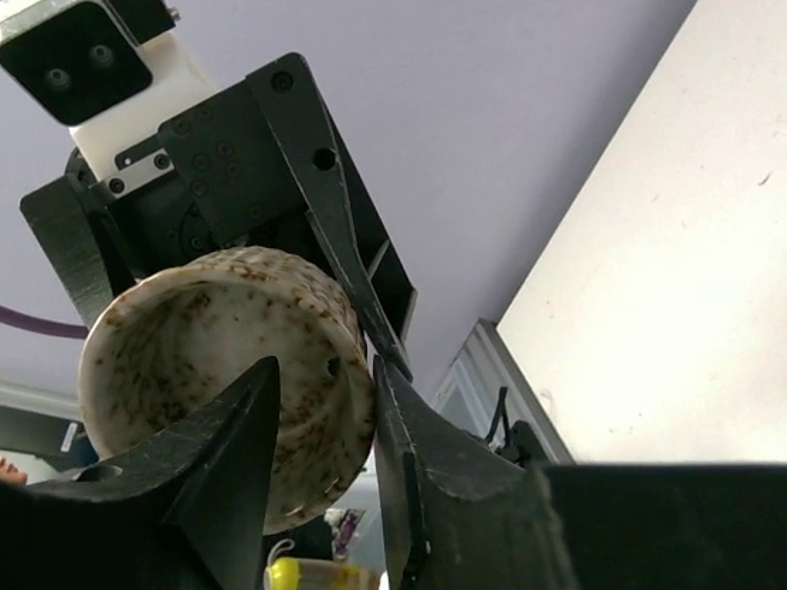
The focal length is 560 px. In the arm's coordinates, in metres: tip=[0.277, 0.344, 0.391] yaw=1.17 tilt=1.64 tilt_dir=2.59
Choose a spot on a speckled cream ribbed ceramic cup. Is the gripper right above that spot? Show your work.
Speckled cream ribbed ceramic cup: pixel (196, 324)
Spot straight below the gripper: (324, 369)
Error right in the image ≈ -0.015 m
Error up in the image ≈ 0.018 m
Image right, in the arm's axes = (cos(yaw), sin(yaw)) = (cos(1.17), sin(1.17)) = (0.390, 0.921)
Image up, in the arm's axes = (-sin(yaw), cos(yaw)) = (-0.921, 0.390)
Move = error right × image right + error up × image up = -0.015 × (0.390, 0.921) + 0.018 × (-0.921, 0.390) = (-0.022, -0.007) m
Target = tip + move = (0.277, 0.344) + (-0.022, -0.007) = (0.255, 0.337) m
Length of the move = √((-0.022)² + (-0.007)²) = 0.023 m
Lined up (within 0.02 m)? 0.023 ≥ 0.02, so no
